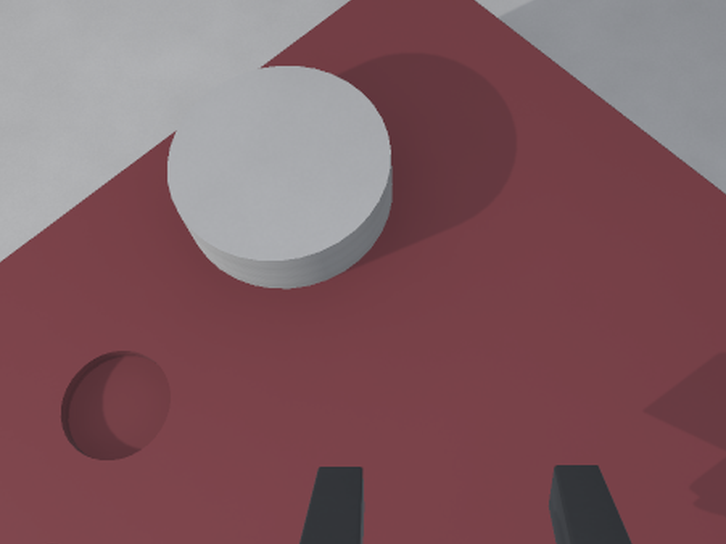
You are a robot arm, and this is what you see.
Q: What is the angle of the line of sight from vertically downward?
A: 22 deg
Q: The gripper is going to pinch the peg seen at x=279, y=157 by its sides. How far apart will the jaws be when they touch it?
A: 5 centimeters
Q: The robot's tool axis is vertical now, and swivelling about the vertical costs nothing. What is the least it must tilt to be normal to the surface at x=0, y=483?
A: 0 deg
